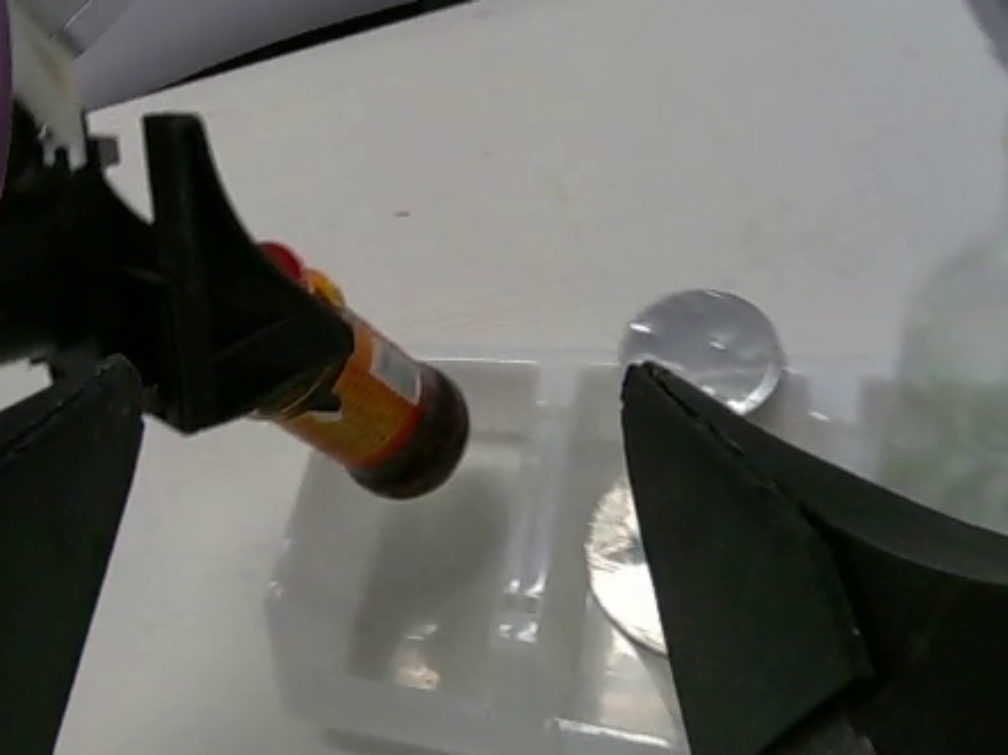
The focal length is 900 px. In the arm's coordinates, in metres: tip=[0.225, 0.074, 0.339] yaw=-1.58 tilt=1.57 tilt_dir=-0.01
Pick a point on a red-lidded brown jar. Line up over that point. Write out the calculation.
Red-lidded brown jar: pixel (379, 411)
Where the gripper would land: (639, 748)
Error right in the image ≈ -0.075 m
Error up in the image ≈ 0.112 m
Image right, in the arm's axes = (cos(yaw), sin(yaw)) = (cos(-1.58), sin(-1.58)) = (-0.009, -1.000)
Image up, in the arm's axes = (-sin(yaw), cos(yaw)) = (1.000, -0.009)
Move = error right × image right + error up × image up = -0.075 × (-0.009, -1.000) + 0.112 × (1.000, -0.009) = (0.113, 0.074) m
Target = tip + move = (0.225, 0.074) + (0.113, 0.074) = (0.338, 0.148) m
Length of the move = √(0.113² + 0.074²) = 0.135 m
Already lined up (within 0.02 m)? 0.135 ≥ 0.02, so no
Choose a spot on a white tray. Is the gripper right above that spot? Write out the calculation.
White tray: pixel (434, 623)
Where the gripper would land: (639, 748)
Error right in the image ≈ -0.100 m
Error up in the image ≈ 0.072 m
Image right, in the arm's axes = (cos(yaw), sin(yaw)) = (cos(-1.58), sin(-1.58)) = (-0.009, -1.000)
Image up, in the arm's axes = (-sin(yaw), cos(yaw)) = (1.000, -0.009)
Move = error right × image right + error up × image up = -0.100 × (-0.009, -1.000) + 0.072 × (1.000, -0.009) = (0.073, 0.099) m
Target = tip + move = (0.225, 0.074) + (0.073, 0.099) = (0.298, 0.173) m
Length of the move = √(0.073² + 0.099²) = 0.123 m
Lined up (within 0.02 m)? 0.123 ≥ 0.02, so no
